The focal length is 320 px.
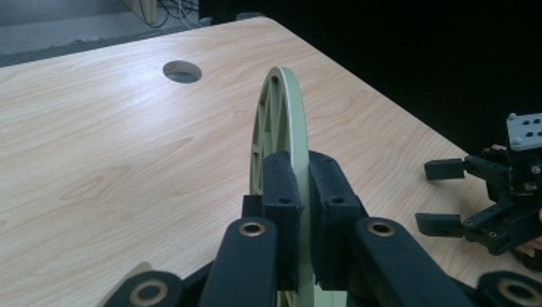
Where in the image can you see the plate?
[279,116]

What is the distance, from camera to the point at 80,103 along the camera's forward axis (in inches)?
12.86

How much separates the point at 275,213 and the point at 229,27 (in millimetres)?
501

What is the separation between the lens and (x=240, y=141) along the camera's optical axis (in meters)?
0.35

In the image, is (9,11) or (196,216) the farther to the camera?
(9,11)

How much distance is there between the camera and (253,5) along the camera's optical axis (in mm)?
1362

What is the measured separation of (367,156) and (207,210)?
0.697 ft

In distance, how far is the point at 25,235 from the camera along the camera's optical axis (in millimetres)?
226

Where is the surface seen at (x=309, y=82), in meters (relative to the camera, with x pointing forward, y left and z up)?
(0.472, -0.056, 0.103)

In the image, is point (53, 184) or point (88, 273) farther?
point (53, 184)

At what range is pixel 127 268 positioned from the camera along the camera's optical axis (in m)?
0.23

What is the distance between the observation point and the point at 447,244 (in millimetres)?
332

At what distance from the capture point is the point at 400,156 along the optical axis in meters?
0.41

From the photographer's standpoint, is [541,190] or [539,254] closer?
[541,190]

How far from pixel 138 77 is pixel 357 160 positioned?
11.02 inches

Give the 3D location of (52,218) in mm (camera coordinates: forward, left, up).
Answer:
(240, 169, -50)

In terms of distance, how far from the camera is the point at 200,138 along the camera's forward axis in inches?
13.32

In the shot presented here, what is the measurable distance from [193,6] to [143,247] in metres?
1.78
